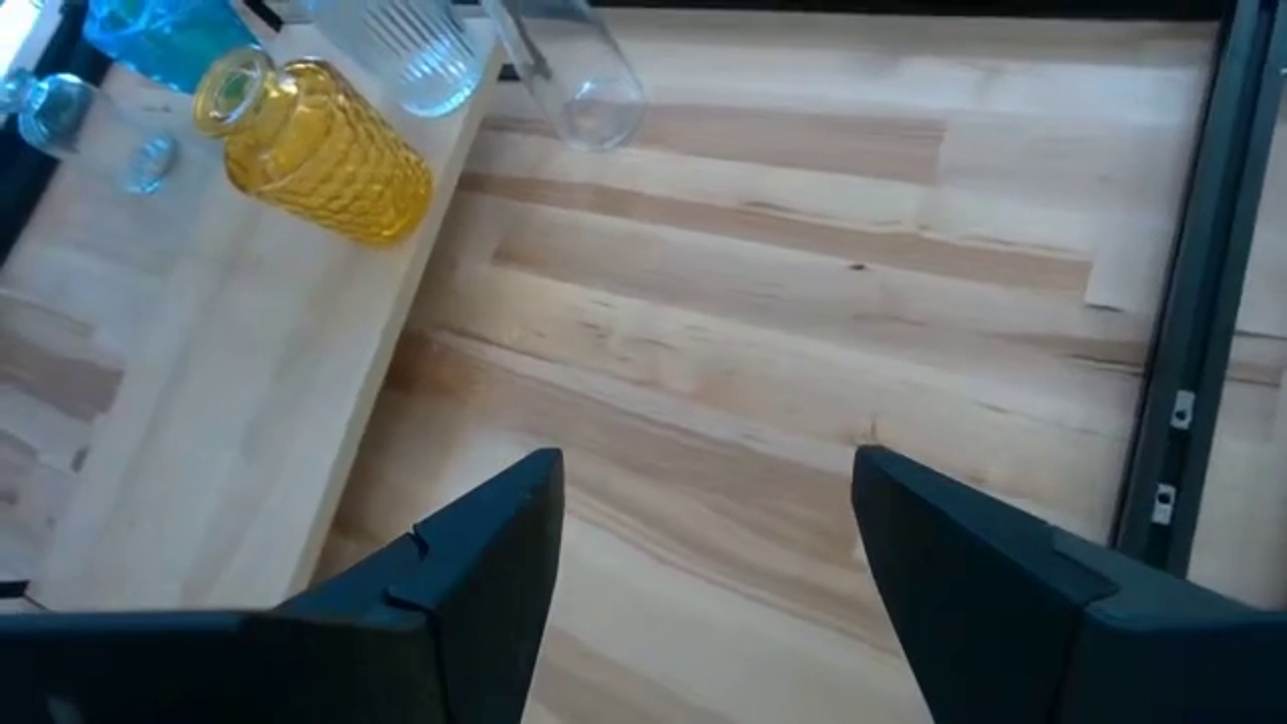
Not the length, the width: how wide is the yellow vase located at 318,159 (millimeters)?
69 mm

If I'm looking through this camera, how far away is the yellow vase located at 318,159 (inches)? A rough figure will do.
12 in

